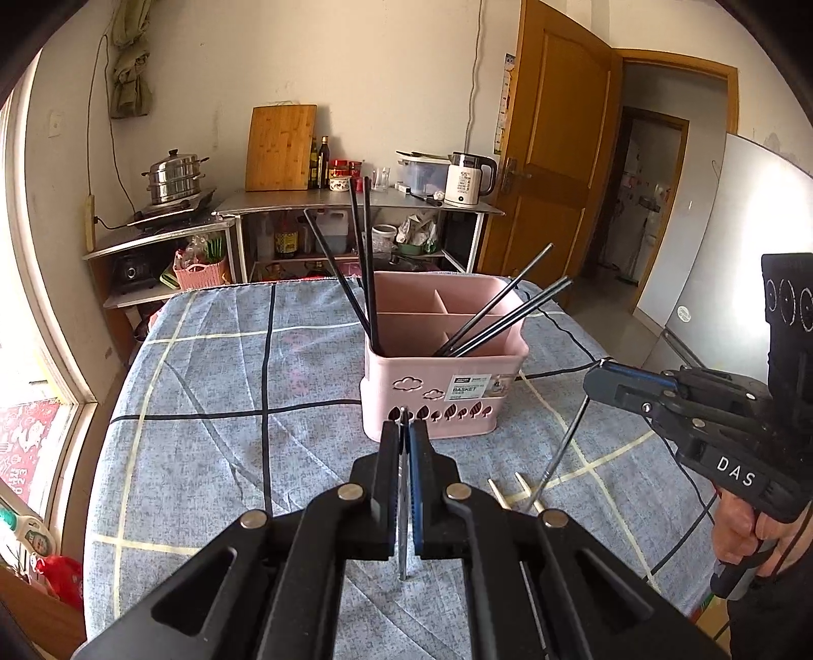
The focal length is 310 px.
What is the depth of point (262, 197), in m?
1.114
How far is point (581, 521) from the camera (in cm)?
24.0
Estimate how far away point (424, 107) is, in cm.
124.9
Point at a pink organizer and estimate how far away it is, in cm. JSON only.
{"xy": [458, 395], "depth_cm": 28.8}
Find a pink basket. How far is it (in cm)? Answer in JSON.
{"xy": [198, 275], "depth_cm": 101.2}
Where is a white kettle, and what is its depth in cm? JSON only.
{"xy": [464, 177], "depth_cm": 113.1}
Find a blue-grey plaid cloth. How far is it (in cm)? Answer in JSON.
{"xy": [229, 360], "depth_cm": 36.7}
